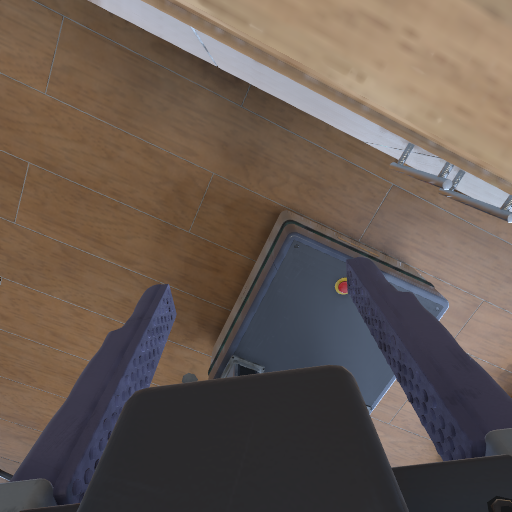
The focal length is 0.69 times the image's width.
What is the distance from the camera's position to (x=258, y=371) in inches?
39.16

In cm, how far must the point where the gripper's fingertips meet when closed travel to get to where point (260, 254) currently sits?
94.9

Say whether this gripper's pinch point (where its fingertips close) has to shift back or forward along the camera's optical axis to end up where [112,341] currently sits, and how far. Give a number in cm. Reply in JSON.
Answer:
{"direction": "back", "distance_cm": 4.4}

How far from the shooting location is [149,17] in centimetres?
57.5

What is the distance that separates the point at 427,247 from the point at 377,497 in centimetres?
126.3

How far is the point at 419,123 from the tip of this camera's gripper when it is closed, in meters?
0.110

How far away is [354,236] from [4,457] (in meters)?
1.636

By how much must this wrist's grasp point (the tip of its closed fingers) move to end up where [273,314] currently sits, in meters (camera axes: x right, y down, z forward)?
(0.045, 0.140, 0.785)

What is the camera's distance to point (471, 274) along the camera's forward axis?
120.6 cm

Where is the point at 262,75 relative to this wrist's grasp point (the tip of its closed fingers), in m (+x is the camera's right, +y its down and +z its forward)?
(0.009, -0.313, 0.429)

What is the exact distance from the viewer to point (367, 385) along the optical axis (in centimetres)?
104.1

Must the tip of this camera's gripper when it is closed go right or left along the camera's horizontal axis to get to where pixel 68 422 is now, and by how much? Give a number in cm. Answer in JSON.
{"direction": "left", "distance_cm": 4.8}

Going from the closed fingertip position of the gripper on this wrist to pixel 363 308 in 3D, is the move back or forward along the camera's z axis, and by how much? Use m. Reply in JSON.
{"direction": "back", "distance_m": 0.028}

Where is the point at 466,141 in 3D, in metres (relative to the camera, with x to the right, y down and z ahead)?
(0.103, -0.056, 0.177)

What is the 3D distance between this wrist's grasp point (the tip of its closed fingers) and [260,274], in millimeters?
831

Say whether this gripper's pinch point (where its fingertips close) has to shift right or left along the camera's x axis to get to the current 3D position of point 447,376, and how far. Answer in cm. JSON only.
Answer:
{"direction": "right", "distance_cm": 4.4}

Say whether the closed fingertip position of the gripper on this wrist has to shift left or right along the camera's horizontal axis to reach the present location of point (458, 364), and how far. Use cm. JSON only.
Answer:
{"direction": "right", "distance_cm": 4.9}

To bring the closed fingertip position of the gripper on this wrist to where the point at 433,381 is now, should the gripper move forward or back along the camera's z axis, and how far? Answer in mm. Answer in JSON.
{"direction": "back", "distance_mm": 81}

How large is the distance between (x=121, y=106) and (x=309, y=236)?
63.7 centimetres

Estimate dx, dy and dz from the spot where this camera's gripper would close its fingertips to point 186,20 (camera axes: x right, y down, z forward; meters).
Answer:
(-0.036, -0.132, 0.012)
